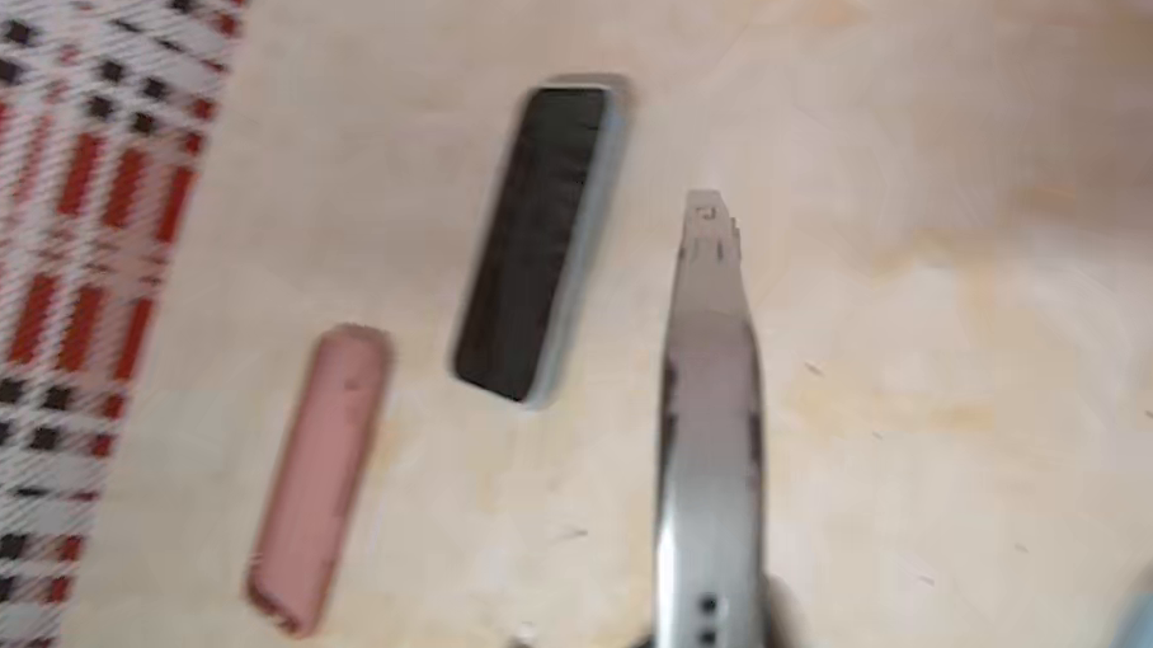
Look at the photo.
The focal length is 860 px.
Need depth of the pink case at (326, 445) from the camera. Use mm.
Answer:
About 488mm.
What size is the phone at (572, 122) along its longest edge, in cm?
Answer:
About 15.0cm.
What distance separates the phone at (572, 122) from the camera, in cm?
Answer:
About 42.0cm.
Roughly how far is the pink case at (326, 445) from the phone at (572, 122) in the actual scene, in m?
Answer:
About 0.232m.
